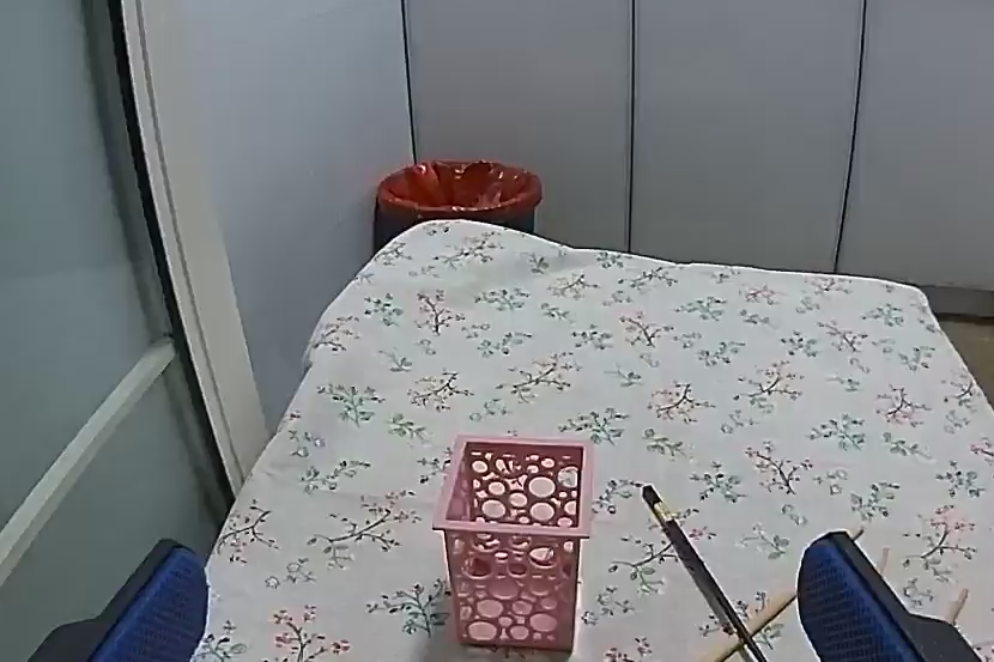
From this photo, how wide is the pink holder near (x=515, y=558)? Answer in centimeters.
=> 6.8 cm
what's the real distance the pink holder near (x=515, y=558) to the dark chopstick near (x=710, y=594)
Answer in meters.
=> 0.145 m
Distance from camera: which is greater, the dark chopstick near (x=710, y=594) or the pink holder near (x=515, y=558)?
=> The dark chopstick
